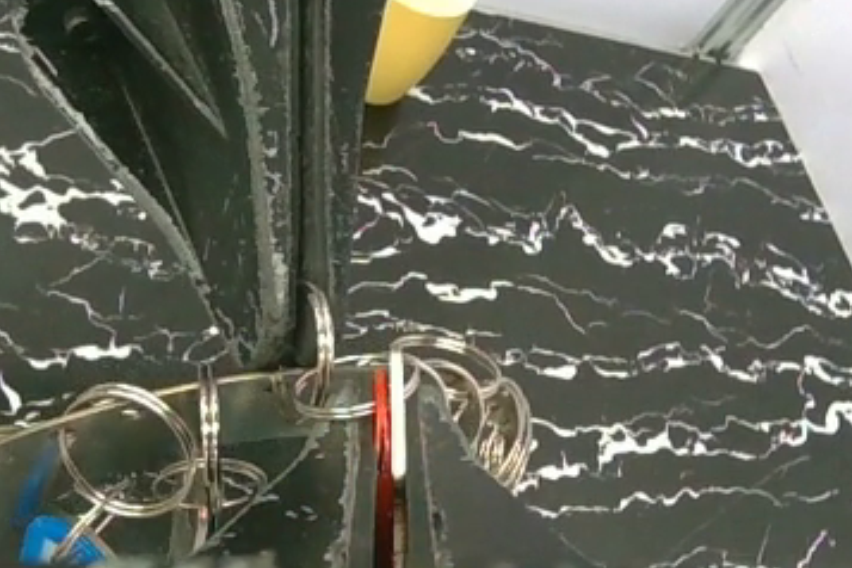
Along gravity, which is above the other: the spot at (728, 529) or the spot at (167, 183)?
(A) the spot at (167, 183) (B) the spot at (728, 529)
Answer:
(A) the spot at (167, 183)
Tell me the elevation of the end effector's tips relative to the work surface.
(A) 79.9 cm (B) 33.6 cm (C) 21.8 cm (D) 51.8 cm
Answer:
(B) 33.6 cm
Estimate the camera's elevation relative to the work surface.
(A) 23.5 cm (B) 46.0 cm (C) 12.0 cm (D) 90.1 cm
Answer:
(B) 46.0 cm
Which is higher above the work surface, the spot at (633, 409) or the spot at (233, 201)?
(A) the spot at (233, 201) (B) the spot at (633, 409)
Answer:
(A) the spot at (233, 201)
